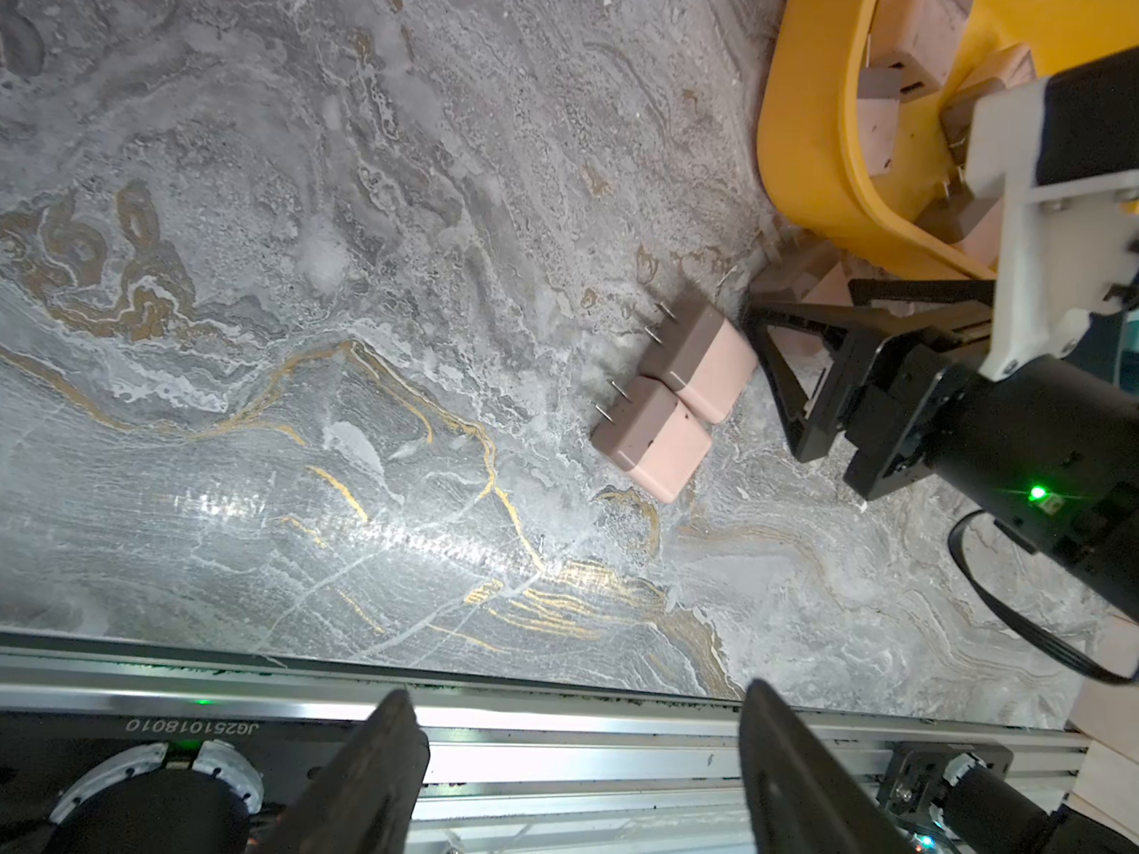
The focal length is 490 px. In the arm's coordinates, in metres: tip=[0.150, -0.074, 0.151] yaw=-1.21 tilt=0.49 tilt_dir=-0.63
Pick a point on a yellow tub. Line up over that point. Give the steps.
Yellow tub: pixel (1080, 20)
Spot straight below the gripper: (451, 486)
Offset right in the image ≈ 0.340 m
Offset up in the image ≈ 0.215 m
Image right, in the arm's axes = (cos(yaw), sin(yaw)) = (cos(-1.21), sin(-1.21)) = (0.353, -0.936)
Image up, in the arm's axes = (-sin(yaw), cos(yaw)) = (0.936, 0.353)
Move = offset right * image right + offset up * image up = 0.340 * (0.353, -0.936) + 0.215 * (0.936, 0.353) = (0.321, -0.242) m
New position = tip + move = (0.150, -0.074) + (0.321, -0.242) = (0.471, -0.316) m
Distance to move = sqrt(0.321^2 + (-0.242)^2) = 0.402 m
Already lined up (within 0.02 m)? 0.402 >= 0.02, so no
